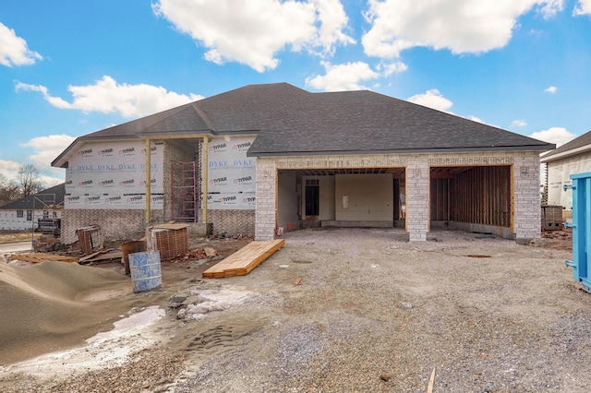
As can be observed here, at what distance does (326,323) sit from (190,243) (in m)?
11.1

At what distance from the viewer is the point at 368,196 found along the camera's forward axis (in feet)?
66.1

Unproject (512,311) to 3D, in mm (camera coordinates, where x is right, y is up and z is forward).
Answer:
(3328, -1760, 4695)

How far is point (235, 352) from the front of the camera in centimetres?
371

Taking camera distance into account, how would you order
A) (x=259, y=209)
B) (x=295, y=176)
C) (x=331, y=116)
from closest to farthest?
(x=259, y=209)
(x=331, y=116)
(x=295, y=176)

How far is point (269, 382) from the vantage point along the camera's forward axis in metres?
3.07

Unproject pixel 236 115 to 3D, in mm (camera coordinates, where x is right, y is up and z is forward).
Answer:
(-3399, 4683, 17781)

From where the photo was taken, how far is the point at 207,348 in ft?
12.7

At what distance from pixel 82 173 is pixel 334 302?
18.7 meters

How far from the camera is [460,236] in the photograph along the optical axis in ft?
46.3

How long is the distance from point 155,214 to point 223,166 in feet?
15.5

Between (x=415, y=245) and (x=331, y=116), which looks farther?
(x=331, y=116)

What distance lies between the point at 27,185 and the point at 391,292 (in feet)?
264

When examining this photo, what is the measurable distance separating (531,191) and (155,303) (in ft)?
43.9

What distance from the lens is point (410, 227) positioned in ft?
41.0

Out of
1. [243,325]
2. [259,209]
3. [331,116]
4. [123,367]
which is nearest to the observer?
[123,367]

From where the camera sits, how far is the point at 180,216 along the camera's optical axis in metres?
17.9

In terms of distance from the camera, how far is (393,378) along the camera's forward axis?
10.1 feet

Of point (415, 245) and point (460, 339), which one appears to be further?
point (415, 245)

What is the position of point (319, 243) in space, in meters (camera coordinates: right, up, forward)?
(0.95, -1.89, 12.41)

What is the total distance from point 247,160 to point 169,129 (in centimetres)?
434

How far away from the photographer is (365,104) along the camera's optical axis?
17828mm
